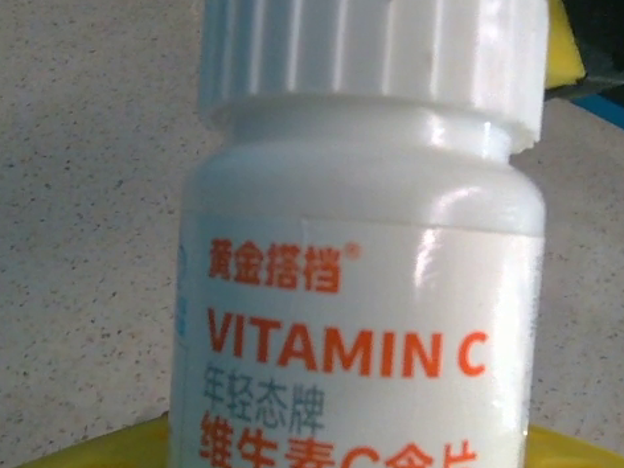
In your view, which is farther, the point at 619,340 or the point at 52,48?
the point at 52,48

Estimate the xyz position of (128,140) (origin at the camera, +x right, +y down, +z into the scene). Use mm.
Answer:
(-141, -72, 402)

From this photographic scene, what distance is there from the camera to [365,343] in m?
0.043

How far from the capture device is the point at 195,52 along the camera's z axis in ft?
1.593

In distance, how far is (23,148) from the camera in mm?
377

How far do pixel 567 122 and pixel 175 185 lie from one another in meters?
0.412

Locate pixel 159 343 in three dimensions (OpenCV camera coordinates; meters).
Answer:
(-0.091, 0.065, 0.307)

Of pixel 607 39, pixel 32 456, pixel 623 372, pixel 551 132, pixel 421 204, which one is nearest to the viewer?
pixel 421 204

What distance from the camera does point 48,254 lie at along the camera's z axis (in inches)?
12.94

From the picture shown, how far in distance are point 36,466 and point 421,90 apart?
2.68 inches

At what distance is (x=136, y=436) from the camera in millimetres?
77

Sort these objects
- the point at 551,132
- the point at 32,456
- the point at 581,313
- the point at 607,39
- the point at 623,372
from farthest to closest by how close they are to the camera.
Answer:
the point at 551,132
the point at 581,313
the point at 623,372
the point at 32,456
the point at 607,39

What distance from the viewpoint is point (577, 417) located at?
32.6cm

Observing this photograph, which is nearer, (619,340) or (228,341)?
(228,341)

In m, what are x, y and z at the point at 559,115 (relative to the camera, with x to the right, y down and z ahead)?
(0.265, -0.126, 0.543)

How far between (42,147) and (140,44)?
0.152 meters

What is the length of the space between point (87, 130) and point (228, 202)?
15.61 inches

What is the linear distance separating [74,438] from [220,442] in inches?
10.36

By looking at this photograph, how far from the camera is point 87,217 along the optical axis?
351 mm

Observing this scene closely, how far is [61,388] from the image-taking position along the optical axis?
11.05 inches

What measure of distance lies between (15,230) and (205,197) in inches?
13.29

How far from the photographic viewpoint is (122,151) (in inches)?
15.50

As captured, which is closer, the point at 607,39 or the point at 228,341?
the point at 228,341
